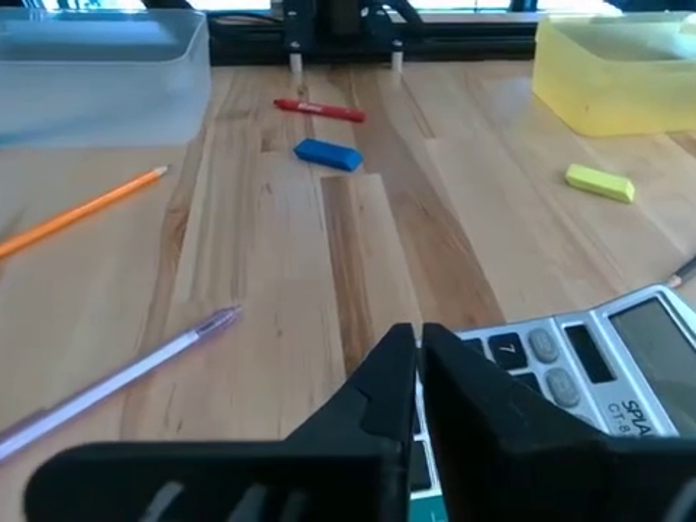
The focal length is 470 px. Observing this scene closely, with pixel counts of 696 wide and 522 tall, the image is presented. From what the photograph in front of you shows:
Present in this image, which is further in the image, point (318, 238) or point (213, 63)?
point (213, 63)

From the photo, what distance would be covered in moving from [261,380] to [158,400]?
0.148 ft

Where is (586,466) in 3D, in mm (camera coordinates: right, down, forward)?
(19, 17, 37)

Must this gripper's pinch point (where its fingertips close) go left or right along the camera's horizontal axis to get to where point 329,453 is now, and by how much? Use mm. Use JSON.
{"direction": "left", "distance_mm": 19}

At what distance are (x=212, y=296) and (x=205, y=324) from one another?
2.5cm

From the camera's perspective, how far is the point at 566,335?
0.205 m

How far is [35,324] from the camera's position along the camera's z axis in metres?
0.244

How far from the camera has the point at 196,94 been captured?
0.376 m

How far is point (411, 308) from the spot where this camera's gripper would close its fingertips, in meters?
0.145

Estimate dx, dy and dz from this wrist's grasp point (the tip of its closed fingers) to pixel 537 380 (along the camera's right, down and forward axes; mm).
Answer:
(62, 31, 83)

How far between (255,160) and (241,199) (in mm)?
50

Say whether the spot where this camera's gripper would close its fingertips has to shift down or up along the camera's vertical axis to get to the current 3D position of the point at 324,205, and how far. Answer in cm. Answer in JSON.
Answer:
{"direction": "up", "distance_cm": 5.6}

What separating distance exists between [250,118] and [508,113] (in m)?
0.233

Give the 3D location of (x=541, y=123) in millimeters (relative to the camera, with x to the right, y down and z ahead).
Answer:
(175, -124, 412)

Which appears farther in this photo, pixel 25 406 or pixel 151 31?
pixel 151 31

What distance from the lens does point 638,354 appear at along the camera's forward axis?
19.0 cm

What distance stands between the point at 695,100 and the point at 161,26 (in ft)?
1.535

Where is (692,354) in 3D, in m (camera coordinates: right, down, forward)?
(0.139, 0.038, 0.180)

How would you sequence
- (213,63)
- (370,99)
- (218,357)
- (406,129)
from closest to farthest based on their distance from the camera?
(218,357), (406,129), (370,99), (213,63)

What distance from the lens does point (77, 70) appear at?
330 mm

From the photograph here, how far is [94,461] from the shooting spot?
3.6 cm

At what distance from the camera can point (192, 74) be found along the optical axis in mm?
354

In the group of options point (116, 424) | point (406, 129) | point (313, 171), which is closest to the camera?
point (116, 424)

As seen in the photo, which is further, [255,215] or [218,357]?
[255,215]

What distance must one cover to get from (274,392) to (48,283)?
147 mm

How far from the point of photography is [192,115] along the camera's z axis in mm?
370

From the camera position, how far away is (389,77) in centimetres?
48.4
